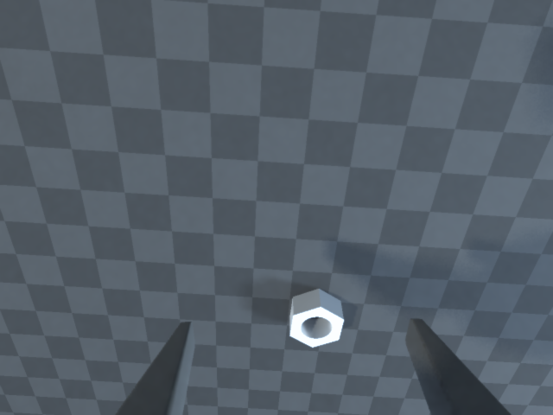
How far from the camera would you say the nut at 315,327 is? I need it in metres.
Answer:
0.220 m.
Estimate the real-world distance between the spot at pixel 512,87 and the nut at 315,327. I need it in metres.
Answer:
0.145 m.
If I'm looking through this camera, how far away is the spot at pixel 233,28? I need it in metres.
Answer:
0.148 m.
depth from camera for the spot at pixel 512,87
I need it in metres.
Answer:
0.157 m.
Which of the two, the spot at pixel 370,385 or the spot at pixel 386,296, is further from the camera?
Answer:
The spot at pixel 370,385.
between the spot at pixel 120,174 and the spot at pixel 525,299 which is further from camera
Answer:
The spot at pixel 525,299.
